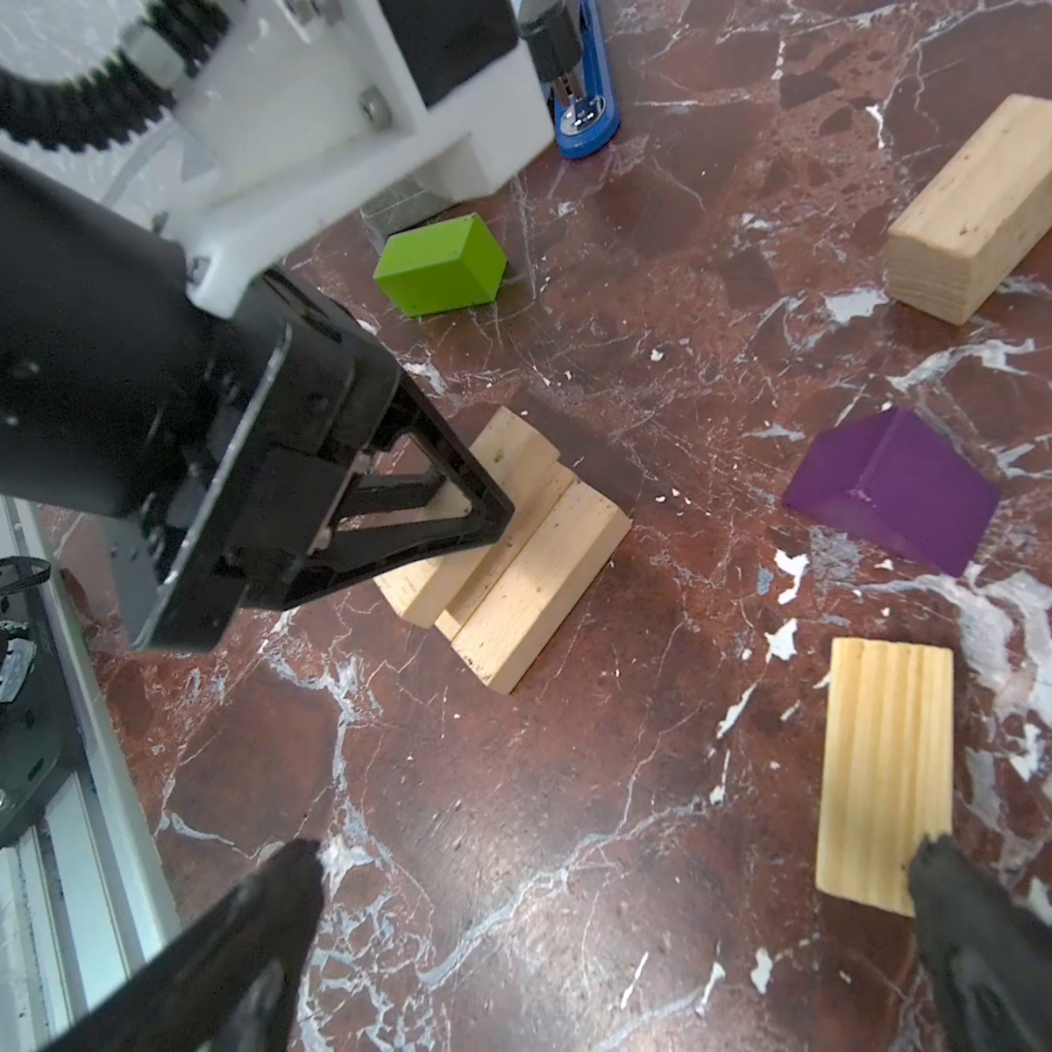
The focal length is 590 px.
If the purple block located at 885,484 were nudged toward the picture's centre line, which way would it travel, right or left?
Left
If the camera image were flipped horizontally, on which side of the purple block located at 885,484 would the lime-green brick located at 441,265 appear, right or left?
Right
